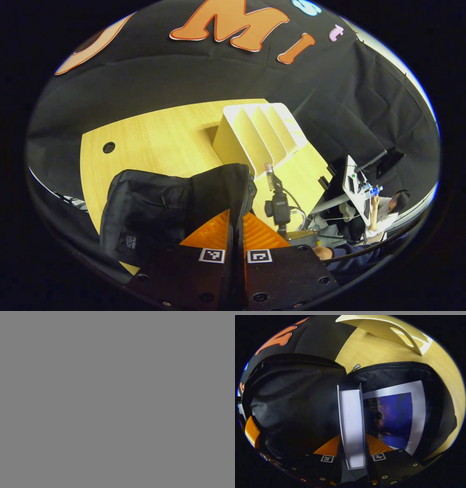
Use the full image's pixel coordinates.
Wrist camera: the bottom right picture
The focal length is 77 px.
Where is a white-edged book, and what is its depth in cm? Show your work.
Location: (351, 423)
Opposite edges: (340, 427), (364, 426)
Size in the image = √((364 − 340)² + (427 − 426)²) = 24 px
Real size ≈ 3.6 cm
Depth = focal length × real size / size in the image = 77 × 3.6 / 24 = 11.5 cm
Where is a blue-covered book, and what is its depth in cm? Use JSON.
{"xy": [400, 416], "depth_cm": 12.1}
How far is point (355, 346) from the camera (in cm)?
27.8
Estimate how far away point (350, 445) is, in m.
0.105
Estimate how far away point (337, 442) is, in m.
0.109
